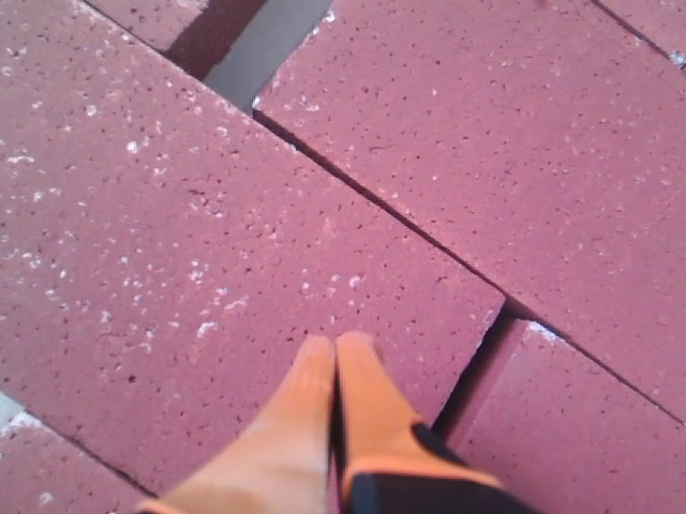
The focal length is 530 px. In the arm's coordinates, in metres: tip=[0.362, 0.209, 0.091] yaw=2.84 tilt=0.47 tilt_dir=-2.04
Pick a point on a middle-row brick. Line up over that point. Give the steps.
Middle-row brick: pixel (215, 269)
Where the gripper would land: (320, 347)
Gap right in the picture ≈ -0.036 m
Gap up in the picture ≈ 0.025 m
Picture right, in the arm's axes = (cos(yaw), sin(yaw)) = (cos(2.84), sin(2.84)) = (-0.955, 0.297)
Picture up, in the arm's axes = (-sin(yaw), cos(yaw)) = (-0.297, -0.955)
Move = gap right × picture right + gap up × picture up = -0.036 × (-0.955, 0.297) + 0.025 × (-0.297, -0.955) = (0.027, -0.035) m
Goal = tip + move = (0.362, 0.209) + (0.027, -0.035) = (0.389, 0.174) m
Length of the move = √(0.027² + (-0.035)²) = 0.044 m
Lined up before moving (within 0.02 m)? 0.044 ≥ 0.02, so no
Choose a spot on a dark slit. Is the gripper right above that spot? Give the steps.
Dark slit: pixel (482, 369)
Where the gripper would land: (320, 347)
Gap right in the picture ≈ 0.057 m
Gap up in the picture ≈ -0.007 m
Picture right, in the arm's axes = (cos(yaw), sin(yaw)) = (cos(2.84), sin(2.84)) = (-0.955, 0.297)
Picture up, in the arm's axes = (-sin(yaw), cos(yaw)) = (-0.297, -0.955)
Move = gap right × picture right + gap up × picture up = 0.057 × (-0.955, 0.297) + (-0.007) × (-0.297, -0.955) = (-0.052, 0.024) m
Goal = tip + move = (0.362, 0.209) + (-0.052, 0.024) = (0.310, 0.233) m
Length of the move = √((-0.052)² + 0.024²) = 0.057 m
Lined up (within 0.02 m)? 0.057 ≥ 0.02, so no
